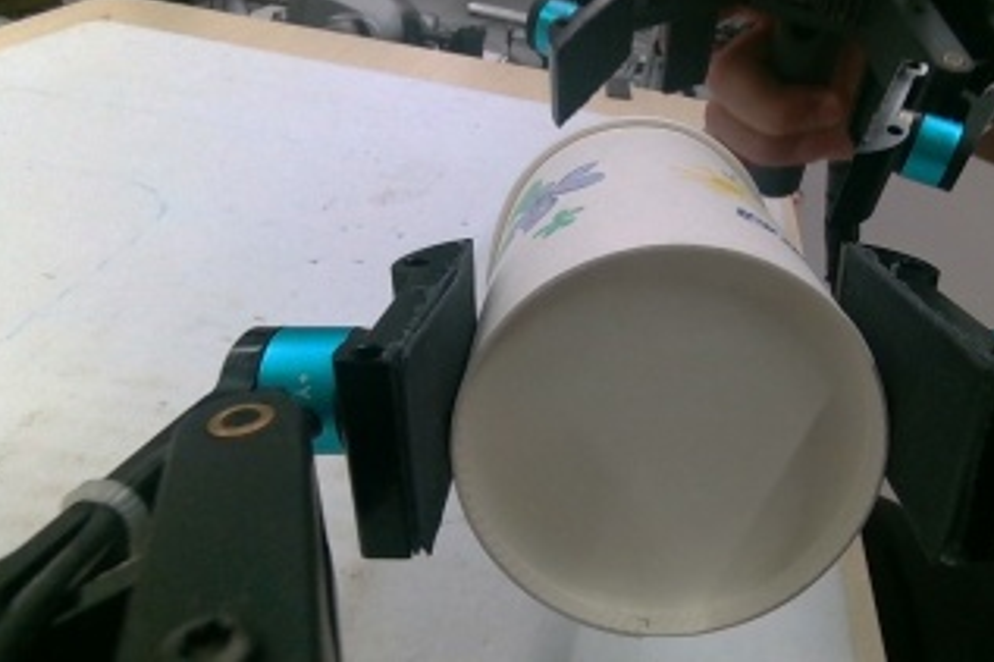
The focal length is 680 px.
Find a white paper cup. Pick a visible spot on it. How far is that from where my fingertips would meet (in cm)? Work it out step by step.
Where the fingertips would meet: pixel (653, 329), depth ≈ 11.4 cm
White paper cup: pixel (672, 421), depth ≈ 8.2 cm
Forward = object depth - fingertip depth = 8.2 - 11.4 = -3.2 cm
Right of the fingertips ≈ 0.0 cm
Down from the fingertips ≈ 0.9 cm
Straight-line distance = √(forward² + right² + down²) = √((-3.2)² + 0.0² + 0.9²) = 3.3 cm
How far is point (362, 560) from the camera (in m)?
0.198
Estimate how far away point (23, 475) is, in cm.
20.4
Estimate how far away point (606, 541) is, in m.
0.085
